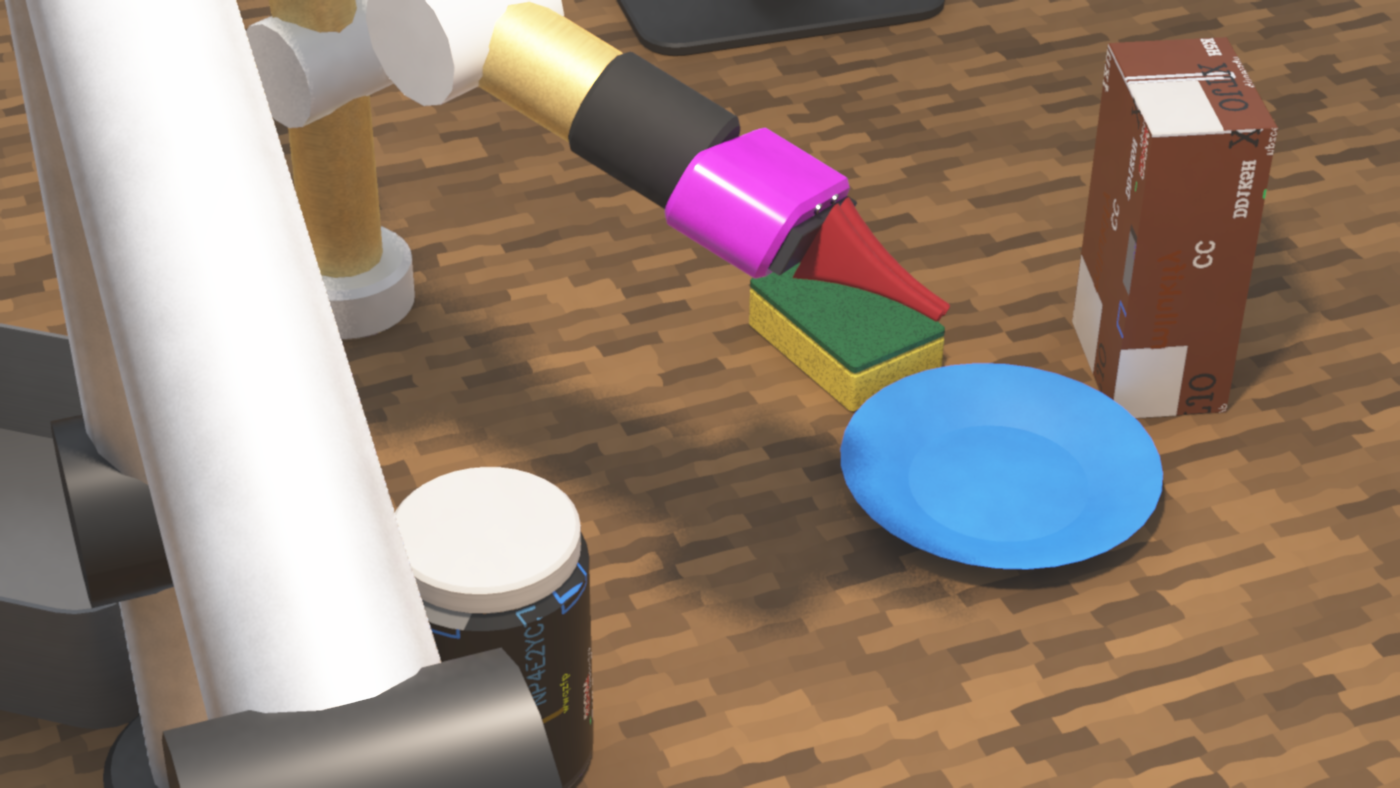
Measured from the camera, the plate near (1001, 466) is 1.31 metres away.
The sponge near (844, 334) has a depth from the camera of 1.35 metres.
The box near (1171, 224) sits 1.27 metres from the camera.
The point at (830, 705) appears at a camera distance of 1.17 metres.
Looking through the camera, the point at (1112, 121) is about 1.30 metres away.
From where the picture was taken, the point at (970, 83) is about 1.63 metres away.
